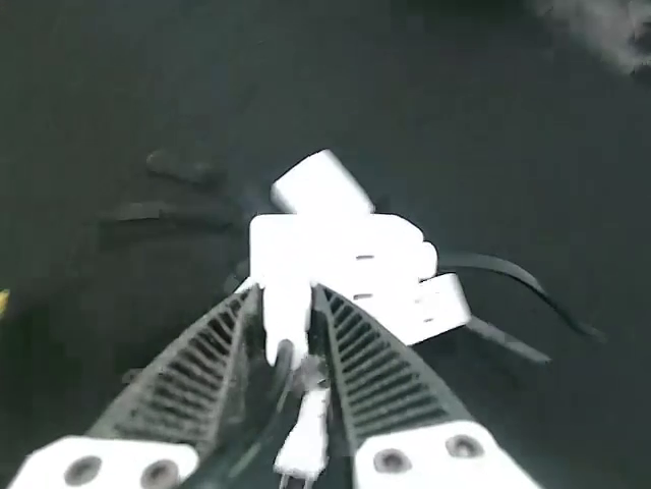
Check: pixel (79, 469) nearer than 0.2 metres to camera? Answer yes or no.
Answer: yes
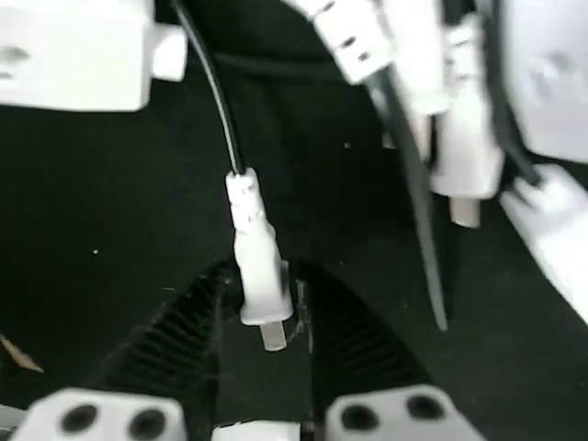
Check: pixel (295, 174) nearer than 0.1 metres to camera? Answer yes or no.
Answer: no
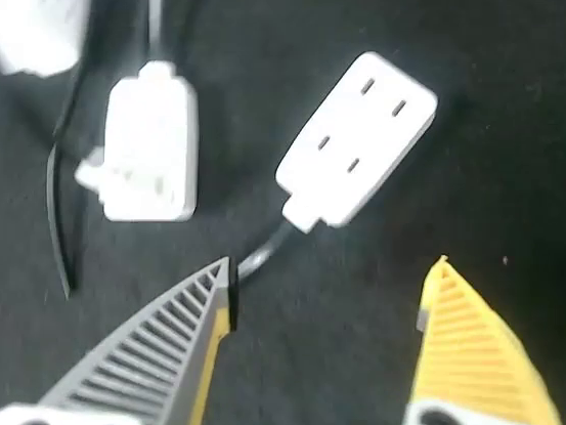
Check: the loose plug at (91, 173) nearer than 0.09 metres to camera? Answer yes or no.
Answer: no
